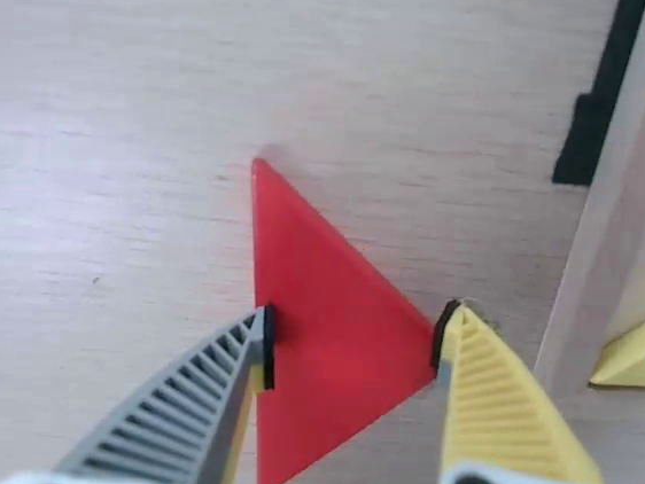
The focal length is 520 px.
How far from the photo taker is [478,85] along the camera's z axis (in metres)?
0.109

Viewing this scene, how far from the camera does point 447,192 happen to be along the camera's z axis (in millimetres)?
118

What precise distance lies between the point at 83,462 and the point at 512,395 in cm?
7.3

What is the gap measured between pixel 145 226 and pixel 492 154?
0.079 metres

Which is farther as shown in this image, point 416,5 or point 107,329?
point 107,329

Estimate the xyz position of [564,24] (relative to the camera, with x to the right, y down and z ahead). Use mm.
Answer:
(47, -43, 105)

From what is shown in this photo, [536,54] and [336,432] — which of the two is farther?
[336,432]

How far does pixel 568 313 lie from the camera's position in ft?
0.424

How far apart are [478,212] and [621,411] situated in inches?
2.82

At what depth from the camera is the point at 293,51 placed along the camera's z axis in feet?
0.344

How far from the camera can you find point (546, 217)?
12.2cm

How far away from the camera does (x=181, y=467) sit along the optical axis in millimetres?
77

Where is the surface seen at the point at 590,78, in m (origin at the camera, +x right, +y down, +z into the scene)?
(0.055, -0.033, 0.110)

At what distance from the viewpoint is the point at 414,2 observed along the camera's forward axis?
0.102 meters

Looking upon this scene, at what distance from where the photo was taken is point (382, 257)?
0.406 ft

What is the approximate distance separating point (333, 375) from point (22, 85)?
9.5cm

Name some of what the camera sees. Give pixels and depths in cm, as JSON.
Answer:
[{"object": "red triangle", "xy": [325, 354], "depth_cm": 12.7}]
